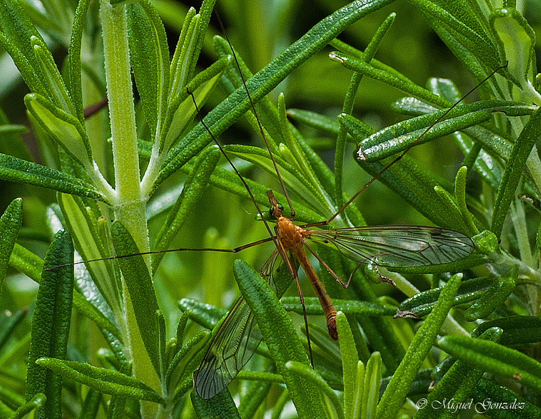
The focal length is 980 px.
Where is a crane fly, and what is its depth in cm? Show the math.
Location: (295, 245)
Opposite edges: (195, 372), (496, 70)
Apparent span = √((496 - 195)² + (372 - 70)²) = 426 px
Real span ≈ 4.8 cm
Distance = focal length × real span / apparent span = 980 × 4.8 / 426 = 11.0 cm
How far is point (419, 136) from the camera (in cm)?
10.2
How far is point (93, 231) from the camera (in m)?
0.11
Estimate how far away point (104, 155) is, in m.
0.14
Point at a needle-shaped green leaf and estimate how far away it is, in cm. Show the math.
Location: (421, 123)
Opposite edges: (359, 143), (533, 107)
Apparent span = √((533 - 359)² + (143 - 107)²) = 178 px
Real span ≈ 1.9 cm
Distance = focal length × real span / apparent span = 980 × 1.9 / 178 = 10.5 cm
